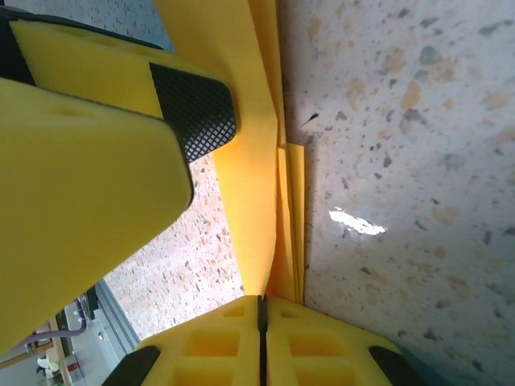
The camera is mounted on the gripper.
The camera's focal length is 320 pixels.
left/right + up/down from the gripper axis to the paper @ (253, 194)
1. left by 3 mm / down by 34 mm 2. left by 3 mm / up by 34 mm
2
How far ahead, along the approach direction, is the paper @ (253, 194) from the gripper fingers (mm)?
11 mm.
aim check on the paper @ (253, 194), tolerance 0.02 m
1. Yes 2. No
2
